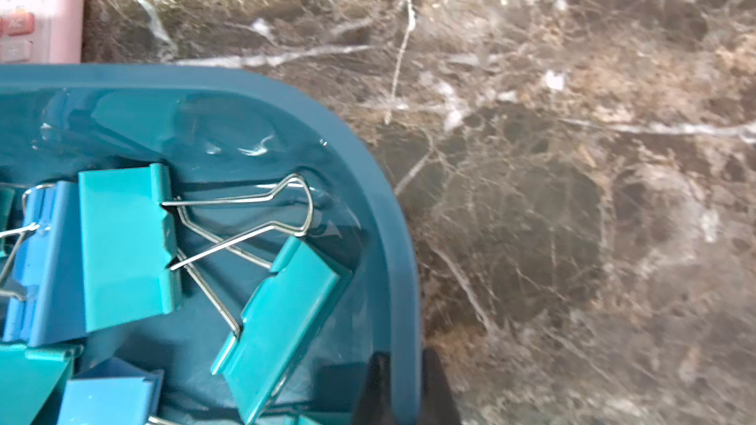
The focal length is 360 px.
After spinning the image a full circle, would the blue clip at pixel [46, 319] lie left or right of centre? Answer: Left
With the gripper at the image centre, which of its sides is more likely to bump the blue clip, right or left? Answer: Left
